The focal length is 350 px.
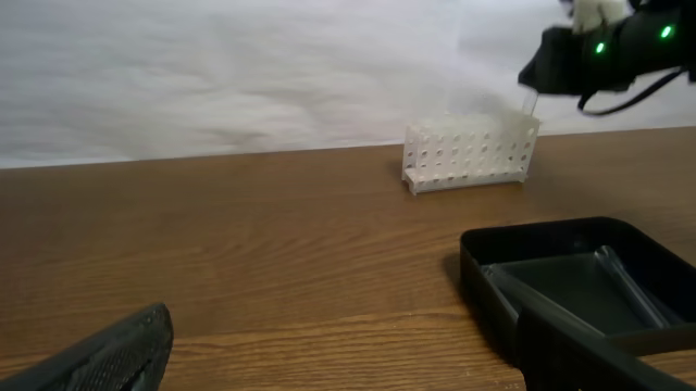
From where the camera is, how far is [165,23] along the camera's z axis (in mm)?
516

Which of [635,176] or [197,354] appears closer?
[197,354]

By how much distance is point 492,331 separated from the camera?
29.7 cm

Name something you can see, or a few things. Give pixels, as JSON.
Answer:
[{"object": "thin clear length", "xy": [531, 100]}]

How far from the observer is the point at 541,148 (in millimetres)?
636

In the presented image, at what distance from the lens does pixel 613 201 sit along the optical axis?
47.5 cm

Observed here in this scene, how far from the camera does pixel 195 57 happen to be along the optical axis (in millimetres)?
544

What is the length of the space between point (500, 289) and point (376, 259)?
125 millimetres

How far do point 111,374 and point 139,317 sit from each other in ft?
0.043

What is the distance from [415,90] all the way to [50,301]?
567mm

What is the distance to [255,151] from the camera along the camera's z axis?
0.633 metres

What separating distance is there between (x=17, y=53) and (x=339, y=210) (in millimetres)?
527

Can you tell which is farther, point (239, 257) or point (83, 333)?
point (239, 257)

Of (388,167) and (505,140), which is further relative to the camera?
(388,167)

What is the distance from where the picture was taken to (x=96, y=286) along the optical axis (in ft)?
1.158

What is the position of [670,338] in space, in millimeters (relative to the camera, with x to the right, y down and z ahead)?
(249, 107, 265)

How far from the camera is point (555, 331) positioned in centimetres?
7.8

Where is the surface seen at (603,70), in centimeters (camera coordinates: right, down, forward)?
(25.2, -12.2, 33.5)
